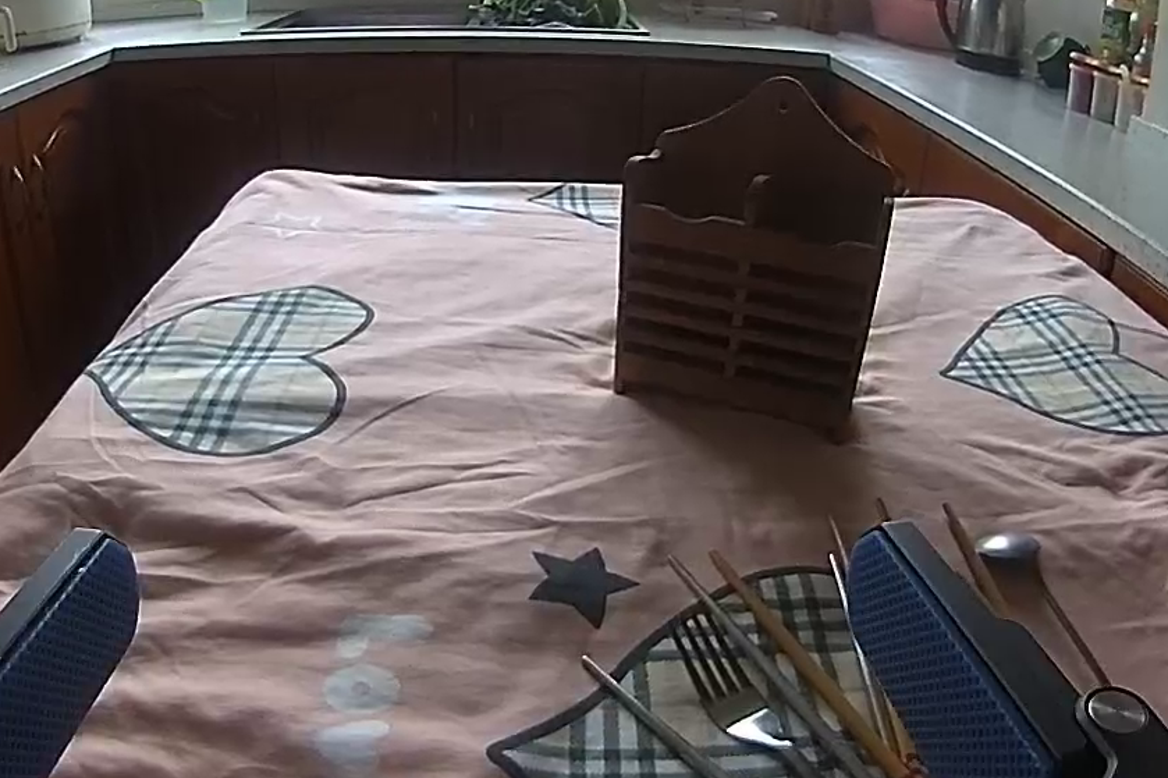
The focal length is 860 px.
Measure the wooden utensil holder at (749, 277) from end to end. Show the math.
Real size ≈ 19.6 cm
Endpoints: (716, 407), (781, 76)
Size in pixels = sqrt((781 - 716)^2 + (407 - 76)^2) = 337 px
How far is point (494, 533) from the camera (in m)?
0.380
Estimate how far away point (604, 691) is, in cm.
30.2
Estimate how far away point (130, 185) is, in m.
1.696
